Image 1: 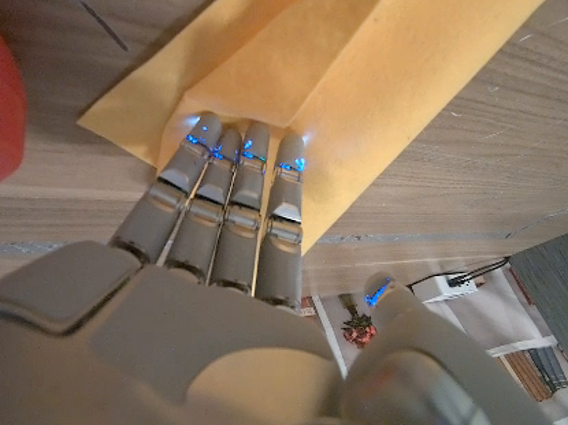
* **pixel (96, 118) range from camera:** 134 mm
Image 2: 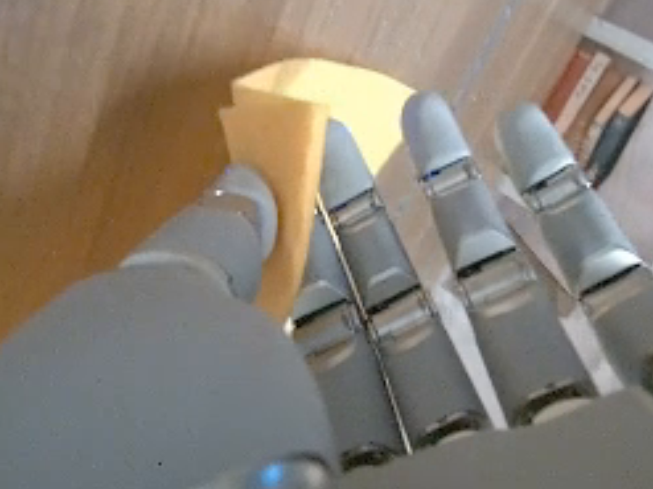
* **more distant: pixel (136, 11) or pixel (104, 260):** pixel (104, 260)
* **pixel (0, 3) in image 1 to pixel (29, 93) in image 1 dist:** 34 mm
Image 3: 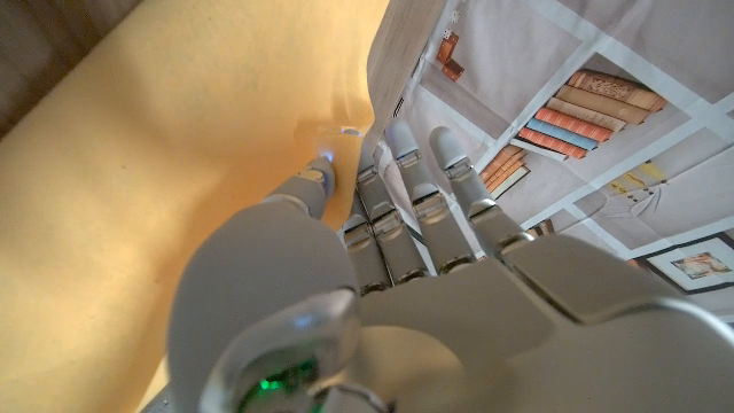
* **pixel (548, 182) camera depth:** 481 mm
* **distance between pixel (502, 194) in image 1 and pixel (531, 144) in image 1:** 93 mm
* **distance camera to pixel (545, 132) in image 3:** 433 mm
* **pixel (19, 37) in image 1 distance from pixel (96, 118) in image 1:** 39 mm
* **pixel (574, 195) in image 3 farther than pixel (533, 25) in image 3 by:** 105 mm
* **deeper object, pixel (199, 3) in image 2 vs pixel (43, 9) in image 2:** pixel (199, 3) in image 2
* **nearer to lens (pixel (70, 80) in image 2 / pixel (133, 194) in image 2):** pixel (70, 80) in image 2
